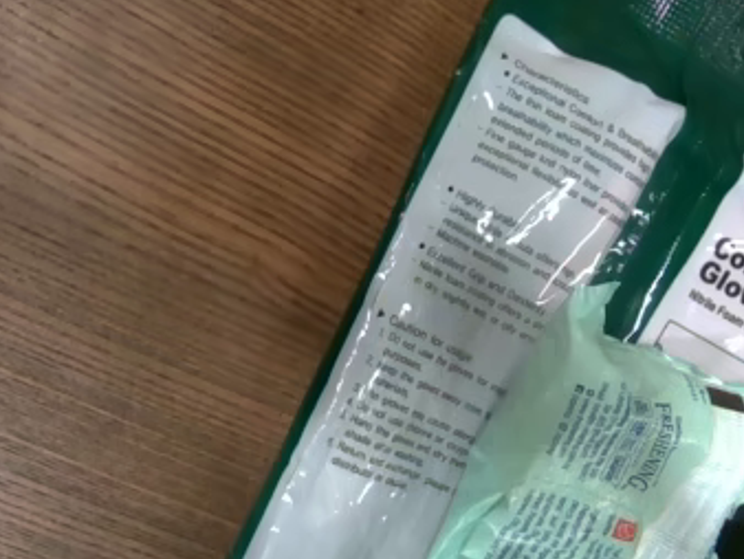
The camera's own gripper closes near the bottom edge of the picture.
The package at <643, 73>: left or right of the hand?
right

What left-right shift would put the TCP in line with the pale green packet in centimetres? Digits only. Positive means right.
5.8

How far forward is the pale green packet, measured from the fingertips along where the gripper points in centimetres? Digits only.
5.0

